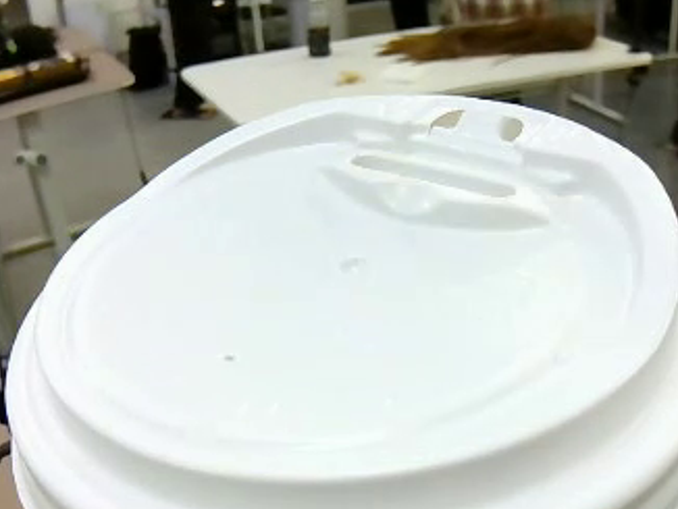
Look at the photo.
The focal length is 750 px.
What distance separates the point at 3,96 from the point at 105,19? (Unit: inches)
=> 158.6 inches.
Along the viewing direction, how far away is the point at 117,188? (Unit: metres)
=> 3.479 metres.
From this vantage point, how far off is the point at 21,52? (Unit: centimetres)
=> 211.6 centimetres.
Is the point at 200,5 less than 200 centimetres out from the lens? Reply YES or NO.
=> NO.
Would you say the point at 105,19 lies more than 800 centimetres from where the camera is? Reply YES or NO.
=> NO.
